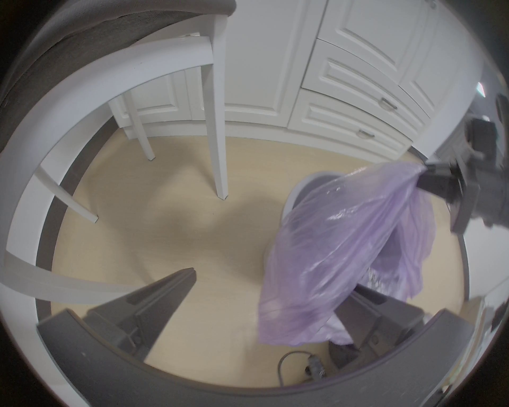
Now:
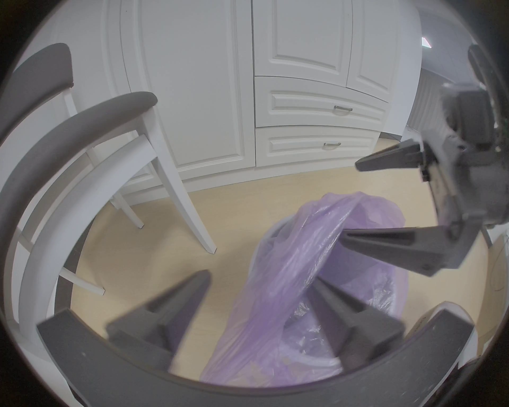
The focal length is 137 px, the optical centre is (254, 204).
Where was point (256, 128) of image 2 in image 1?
[301, 88]
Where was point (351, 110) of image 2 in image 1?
[395, 108]
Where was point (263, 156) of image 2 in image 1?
[297, 119]
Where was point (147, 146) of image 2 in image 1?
[207, 49]
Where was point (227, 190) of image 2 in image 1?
[251, 143]
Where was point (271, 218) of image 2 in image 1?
[289, 182]
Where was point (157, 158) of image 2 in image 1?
[211, 65]
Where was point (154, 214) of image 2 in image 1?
[169, 149]
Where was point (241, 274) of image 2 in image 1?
[248, 226]
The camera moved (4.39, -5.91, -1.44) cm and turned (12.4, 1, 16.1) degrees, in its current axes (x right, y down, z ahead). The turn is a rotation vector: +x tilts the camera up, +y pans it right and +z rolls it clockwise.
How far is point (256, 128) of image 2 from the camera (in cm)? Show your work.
Same point in image 1: (301, 88)
Lens distortion: too large to triangulate
Depth by eye ≈ 48.0 cm
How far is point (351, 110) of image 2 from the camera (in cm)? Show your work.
Same point in image 1: (395, 108)
Lens distortion: too large to triangulate
Depth by eye ≈ 46.4 cm
